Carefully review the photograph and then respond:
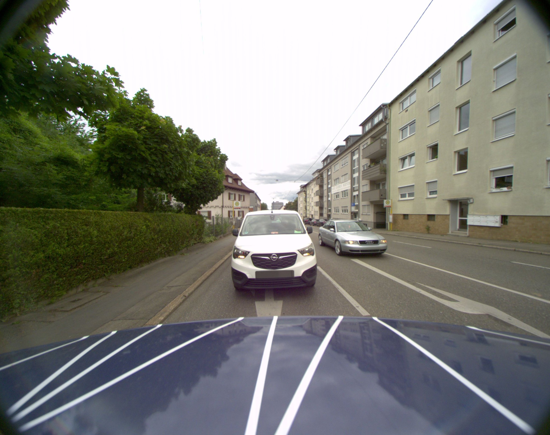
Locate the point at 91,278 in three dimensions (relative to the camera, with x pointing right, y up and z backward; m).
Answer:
(-3.91, -1.25, -4.08)

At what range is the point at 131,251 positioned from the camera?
5072 mm

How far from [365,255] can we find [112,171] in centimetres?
877

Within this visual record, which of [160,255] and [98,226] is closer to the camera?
[98,226]

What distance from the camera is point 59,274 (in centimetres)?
338

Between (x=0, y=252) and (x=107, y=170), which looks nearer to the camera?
(x=0, y=252)

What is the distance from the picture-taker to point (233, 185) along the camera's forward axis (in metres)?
32.1

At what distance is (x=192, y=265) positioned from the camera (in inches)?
263

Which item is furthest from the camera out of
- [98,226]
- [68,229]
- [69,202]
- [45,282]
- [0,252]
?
[69,202]

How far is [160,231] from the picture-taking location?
20.7 ft

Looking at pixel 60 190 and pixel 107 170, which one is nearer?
pixel 107 170

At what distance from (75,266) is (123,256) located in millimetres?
1157

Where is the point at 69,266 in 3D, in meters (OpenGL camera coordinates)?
(-3.80, -0.86, -3.54)

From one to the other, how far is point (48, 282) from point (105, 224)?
1.52m

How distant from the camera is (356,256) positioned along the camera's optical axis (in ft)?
25.7

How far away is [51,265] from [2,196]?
703cm

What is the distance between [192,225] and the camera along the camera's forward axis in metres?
9.24

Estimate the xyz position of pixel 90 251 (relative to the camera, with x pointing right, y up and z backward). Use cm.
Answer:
(-377, -64, -391)

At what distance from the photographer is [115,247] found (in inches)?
178

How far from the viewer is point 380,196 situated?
21148mm

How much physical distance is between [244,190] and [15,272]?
1270 inches

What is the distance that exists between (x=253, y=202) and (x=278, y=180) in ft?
75.6

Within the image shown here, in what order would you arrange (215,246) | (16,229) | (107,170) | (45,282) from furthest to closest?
(215,246), (107,170), (45,282), (16,229)
